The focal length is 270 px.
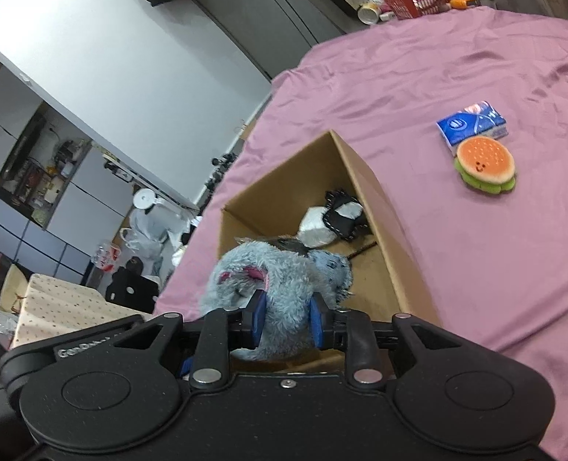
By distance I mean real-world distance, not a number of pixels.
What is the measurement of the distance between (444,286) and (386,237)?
0.090 meters

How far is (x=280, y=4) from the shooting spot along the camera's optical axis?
96.7 cm

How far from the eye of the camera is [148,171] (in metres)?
1.227

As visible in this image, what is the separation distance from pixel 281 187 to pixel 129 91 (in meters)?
1.222

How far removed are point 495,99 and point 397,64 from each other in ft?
0.652

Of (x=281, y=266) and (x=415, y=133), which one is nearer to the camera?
(x=281, y=266)

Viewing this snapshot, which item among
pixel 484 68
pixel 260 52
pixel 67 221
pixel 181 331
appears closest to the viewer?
pixel 181 331

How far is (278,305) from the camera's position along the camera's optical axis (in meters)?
0.124

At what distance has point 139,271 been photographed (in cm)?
156.5

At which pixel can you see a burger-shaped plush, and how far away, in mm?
[486,163], 184 mm

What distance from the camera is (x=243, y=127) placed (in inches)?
59.84

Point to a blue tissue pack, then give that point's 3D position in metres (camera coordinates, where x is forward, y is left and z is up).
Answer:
(471, 123), at (0.215, -0.190, 0.109)

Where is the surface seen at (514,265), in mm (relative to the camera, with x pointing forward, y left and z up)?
(158, -181, -28)

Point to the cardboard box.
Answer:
(372, 194)

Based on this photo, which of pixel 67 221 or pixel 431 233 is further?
pixel 67 221

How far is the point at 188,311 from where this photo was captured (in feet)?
1.306

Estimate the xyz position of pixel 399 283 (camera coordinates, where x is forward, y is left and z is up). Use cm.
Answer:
(12.8, -5.8, -2.7)

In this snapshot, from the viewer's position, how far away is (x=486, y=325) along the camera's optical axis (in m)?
0.152

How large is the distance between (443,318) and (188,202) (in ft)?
4.565

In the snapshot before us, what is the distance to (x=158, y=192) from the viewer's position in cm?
142.1
